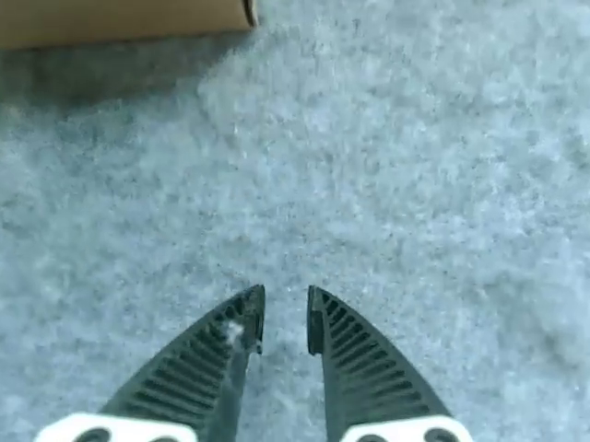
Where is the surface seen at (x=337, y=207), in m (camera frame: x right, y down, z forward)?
(0.011, -0.005, 0.139)

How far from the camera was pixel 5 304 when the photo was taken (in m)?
0.137

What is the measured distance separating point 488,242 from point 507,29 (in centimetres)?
7.6

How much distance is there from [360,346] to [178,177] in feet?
0.273

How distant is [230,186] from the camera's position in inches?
5.53

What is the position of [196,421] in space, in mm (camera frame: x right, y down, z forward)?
(-21, 38, 79)

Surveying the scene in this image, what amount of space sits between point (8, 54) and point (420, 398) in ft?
0.575

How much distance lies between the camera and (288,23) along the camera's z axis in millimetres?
148

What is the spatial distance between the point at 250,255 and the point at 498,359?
3.37 inches

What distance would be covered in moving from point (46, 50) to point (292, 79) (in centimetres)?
9.0

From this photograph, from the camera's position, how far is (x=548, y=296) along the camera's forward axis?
0.133 metres

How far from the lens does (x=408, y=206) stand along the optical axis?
0.139 m

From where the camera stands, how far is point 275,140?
142mm

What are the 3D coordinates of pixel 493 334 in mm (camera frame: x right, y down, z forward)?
(60, 36, 132)

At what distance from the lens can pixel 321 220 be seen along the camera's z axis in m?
0.138

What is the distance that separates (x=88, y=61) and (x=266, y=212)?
0.084 metres

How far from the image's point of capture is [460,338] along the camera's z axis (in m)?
0.133

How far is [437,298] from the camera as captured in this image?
0.441 ft
